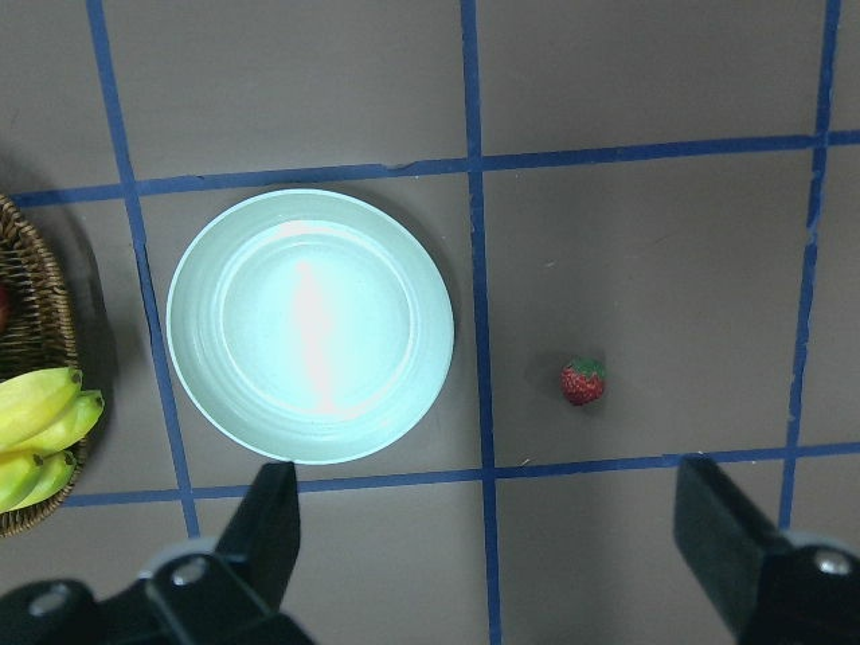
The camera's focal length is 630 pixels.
- What's the z-distance of the small red strawberry at (583, 375) from the camera? Tell me briefly.
- Roughly 44.8 cm.
- If the hand keeps moving straight where it points, how far until the fingertips are level with the plate at (312, 321)? Tell me briefly.
- 29.2 cm more.
- Is the small red strawberry at (583, 375) sitting left or right of the fingertips? Tell me briefly.
- My answer: right.
